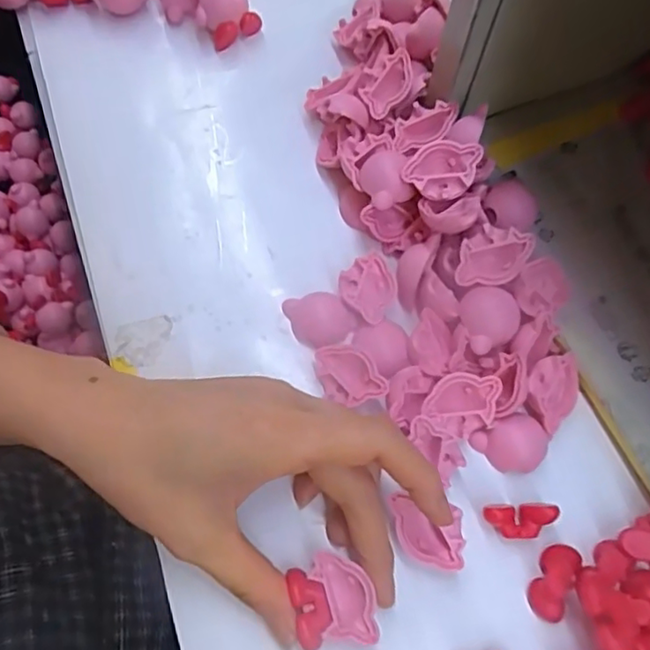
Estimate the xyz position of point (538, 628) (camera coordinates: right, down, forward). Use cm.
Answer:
(8.9, 12.7, 25.7)

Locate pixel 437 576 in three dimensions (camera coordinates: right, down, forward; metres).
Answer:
(0.049, 0.108, 0.264)

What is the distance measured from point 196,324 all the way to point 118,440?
8.5cm

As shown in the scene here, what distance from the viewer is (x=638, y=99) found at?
34.0 centimetres

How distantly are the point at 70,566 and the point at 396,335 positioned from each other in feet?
0.82

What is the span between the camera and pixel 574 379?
0.28 m

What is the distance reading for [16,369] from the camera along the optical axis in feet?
0.82

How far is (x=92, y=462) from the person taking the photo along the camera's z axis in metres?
0.23

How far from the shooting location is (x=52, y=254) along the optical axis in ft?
1.89

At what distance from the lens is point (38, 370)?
253mm

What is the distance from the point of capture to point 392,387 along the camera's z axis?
270mm

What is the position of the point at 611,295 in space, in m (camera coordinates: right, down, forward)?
(0.140, -0.015, 0.299)

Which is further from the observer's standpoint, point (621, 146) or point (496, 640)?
point (621, 146)

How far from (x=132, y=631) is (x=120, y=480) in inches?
6.60

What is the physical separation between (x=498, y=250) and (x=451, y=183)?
0.126 feet

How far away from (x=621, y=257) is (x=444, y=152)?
4.15 inches

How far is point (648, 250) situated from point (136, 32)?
0.33 m

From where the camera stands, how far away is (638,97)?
1.120 feet

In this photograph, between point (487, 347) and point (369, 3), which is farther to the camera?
point (369, 3)

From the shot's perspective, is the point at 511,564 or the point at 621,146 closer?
the point at 511,564

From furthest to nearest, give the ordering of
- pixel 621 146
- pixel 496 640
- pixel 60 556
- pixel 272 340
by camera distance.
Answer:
pixel 60 556, pixel 621 146, pixel 272 340, pixel 496 640

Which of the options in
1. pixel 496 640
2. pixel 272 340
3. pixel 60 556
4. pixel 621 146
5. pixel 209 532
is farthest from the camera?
pixel 60 556

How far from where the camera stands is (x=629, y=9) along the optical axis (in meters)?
0.34
